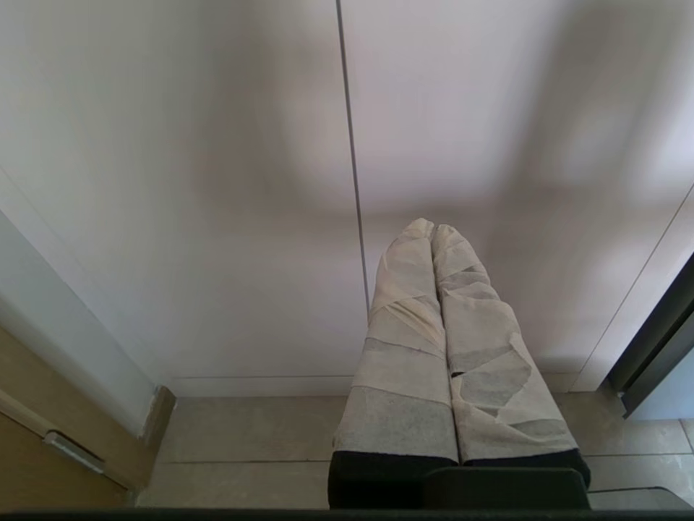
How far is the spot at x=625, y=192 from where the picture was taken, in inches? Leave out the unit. 24.0
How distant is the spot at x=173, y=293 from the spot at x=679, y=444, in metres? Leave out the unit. 1.090
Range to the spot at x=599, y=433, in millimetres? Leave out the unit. 999
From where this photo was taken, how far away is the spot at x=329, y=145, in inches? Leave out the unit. 22.6
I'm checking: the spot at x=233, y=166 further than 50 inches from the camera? no
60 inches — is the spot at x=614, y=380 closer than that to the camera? yes
